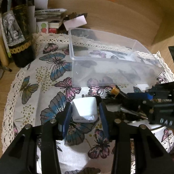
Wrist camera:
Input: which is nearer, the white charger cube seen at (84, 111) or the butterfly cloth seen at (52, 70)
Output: white charger cube
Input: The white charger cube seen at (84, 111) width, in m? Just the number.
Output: 0.032
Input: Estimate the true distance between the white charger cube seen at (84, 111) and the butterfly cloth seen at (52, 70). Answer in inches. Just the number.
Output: 5.3
